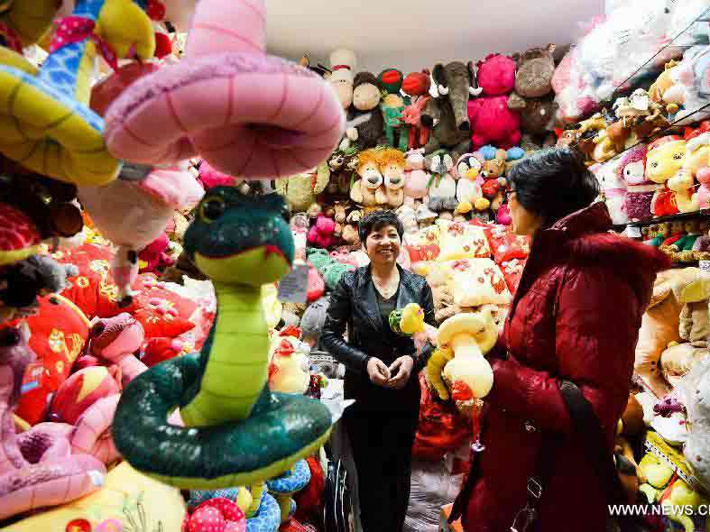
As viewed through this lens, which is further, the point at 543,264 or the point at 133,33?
the point at 543,264

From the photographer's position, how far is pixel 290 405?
0.46m

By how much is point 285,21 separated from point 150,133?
300cm

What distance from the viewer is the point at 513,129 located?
338cm

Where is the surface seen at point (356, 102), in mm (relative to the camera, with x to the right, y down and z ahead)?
(11, -1284, 3397)

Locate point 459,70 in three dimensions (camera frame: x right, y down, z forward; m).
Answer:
(0.80, -1.50, 3.35)

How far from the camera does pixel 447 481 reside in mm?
2161

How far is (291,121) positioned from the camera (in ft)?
1.29

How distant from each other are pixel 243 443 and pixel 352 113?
3.45 metres

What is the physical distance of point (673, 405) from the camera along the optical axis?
58.2 inches

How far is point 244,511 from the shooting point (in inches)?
39.4

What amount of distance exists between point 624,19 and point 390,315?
204 centimetres

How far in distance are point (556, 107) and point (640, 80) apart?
102 cm

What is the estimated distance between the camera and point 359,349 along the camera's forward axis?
5.20ft

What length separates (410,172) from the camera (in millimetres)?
3432

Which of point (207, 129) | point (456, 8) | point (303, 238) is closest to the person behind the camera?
point (207, 129)

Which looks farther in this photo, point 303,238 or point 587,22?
point 587,22

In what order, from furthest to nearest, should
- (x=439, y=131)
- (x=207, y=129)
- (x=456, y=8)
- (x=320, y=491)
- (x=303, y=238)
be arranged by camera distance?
1. (x=439, y=131)
2. (x=456, y=8)
3. (x=320, y=491)
4. (x=303, y=238)
5. (x=207, y=129)

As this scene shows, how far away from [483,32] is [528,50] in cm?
40

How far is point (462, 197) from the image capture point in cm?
333

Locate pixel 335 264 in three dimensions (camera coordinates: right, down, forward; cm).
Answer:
(-13, -1, 283)

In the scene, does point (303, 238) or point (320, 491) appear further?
point (320, 491)

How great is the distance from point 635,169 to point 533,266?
144 cm
